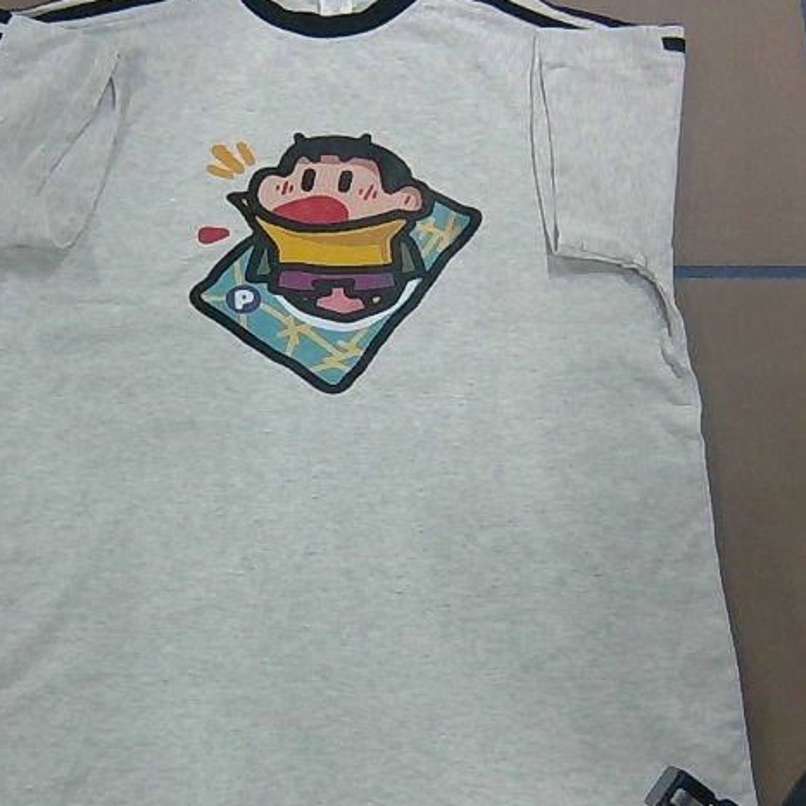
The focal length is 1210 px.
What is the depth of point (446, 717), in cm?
78.6
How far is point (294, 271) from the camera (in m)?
0.90
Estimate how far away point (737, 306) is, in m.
0.89
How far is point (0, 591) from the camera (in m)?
0.81
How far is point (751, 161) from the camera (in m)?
0.94
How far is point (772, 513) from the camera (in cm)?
83.9
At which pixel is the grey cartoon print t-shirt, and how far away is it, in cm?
(320, 485), 83.9 cm
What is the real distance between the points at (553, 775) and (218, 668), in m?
0.23
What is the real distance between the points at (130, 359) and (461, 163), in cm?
29.6
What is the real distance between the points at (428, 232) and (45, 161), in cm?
29.8
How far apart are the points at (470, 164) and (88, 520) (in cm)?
39.4
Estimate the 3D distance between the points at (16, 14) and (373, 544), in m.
0.52
